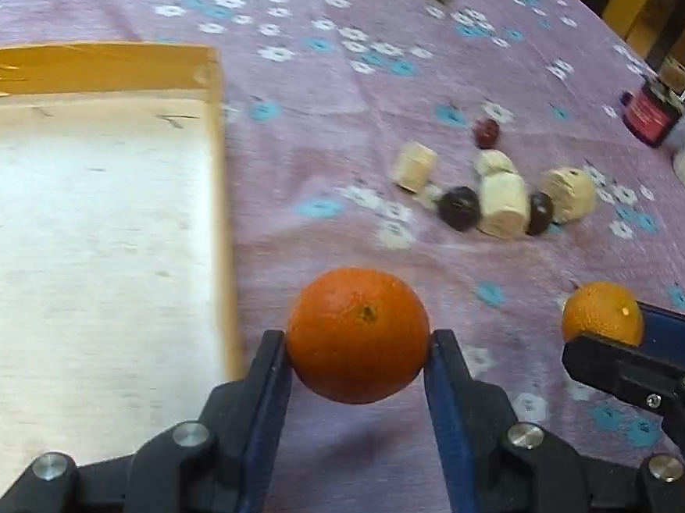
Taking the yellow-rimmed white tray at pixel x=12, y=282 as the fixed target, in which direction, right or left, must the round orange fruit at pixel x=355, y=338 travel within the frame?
Left.

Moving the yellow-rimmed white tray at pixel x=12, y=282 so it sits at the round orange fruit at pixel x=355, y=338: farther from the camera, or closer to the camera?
Closer.

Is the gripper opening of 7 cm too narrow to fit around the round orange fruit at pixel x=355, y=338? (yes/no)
No.

